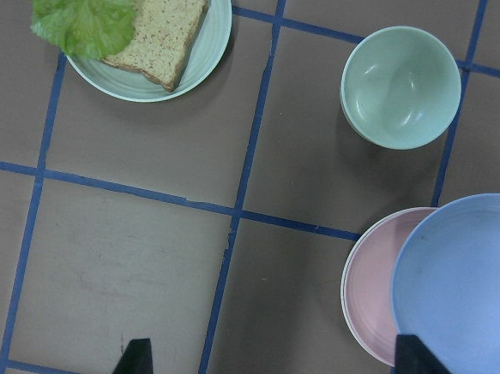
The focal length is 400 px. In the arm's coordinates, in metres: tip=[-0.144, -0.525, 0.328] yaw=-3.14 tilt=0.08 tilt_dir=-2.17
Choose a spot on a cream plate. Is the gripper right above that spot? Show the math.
Cream plate: pixel (126, 86)
Spot straight below the gripper: (237, 240)
Gap right in the picture ≈ -0.130 m
Gap up in the picture ≈ 0.186 m
Picture right, in the arm's axes = (cos(yaw), sin(yaw)) = (cos(-3.14), sin(-3.14)) = (-1.000, -0.002)
Picture up, in the arm's axes = (-sin(yaw), cos(yaw)) = (0.002, -1.000)
Move = gap right · picture right + gap up · picture up = -0.130 · (-1.000, -0.002) + 0.186 · (0.002, -1.000) = (0.130, -0.186) m
New position = tip + move = (-0.144, -0.525) + (0.130, -0.186) = (-0.014, -0.711) m
Distance to move = √(0.130² + (-0.186)²) = 0.227 m
Lined up (within 0.02 m)? 0.227 ≥ 0.02, so no
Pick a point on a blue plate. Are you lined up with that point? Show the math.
Blue plate: pixel (452, 278)
Spot straight below the gripper: (237, 240)
Gap right in the picture ≈ 0.267 m
Gap up in the picture ≈ -0.051 m
Picture right, in the arm's axes = (cos(yaw), sin(yaw)) = (cos(-3.14), sin(-3.14)) = (-1.000, -0.002)
Picture up, in the arm's axes = (-sin(yaw), cos(yaw)) = (0.002, -1.000)
Move = gap right · picture right + gap up · picture up = 0.267 · (-1.000, -0.002) + (-0.051) · (0.002, -1.000) = (-0.267, 0.050) m
New position = tip + move = (-0.144, -0.525) + (-0.267, 0.050) = (-0.411, -0.475) m
Distance to move = √((-0.267)² + 0.050²) = 0.272 m
Lined up (within 0.02 m)? 0.272 ≥ 0.02, so no
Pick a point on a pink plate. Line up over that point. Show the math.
Pink plate: pixel (371, 258)
Spot straight below the gripper: (237, 240)
Gap right in the picture ≈ 0.166 m
Gap up in the picture ≈ -0.024 m
Picture right, in the arm's axes = (cos(yaw), sin(yaw)) = (cos(-3.14), sin(-3.14)) = (-1.000, -0.002)
Picture up, in the arm's axes = (-sin(yaw), cos(yaw)) = (0.002, -1.000)
Move = gap right · picture right + gap up · picture up = 0.166 · (-1.000, -0.002) + (-0.024) · (0.002, -1.000) = (-0.166, 0.024) m
New position = tip + move = (-0.144, -0.525) + (-0.166, 0.024) = (-0.310, -0.501) m
Distance to move = √((-0.166)² + 0.024²) = 0.168 m
Lined up already (within 0.02 m)? 0.168 ≥ 0.02, so no
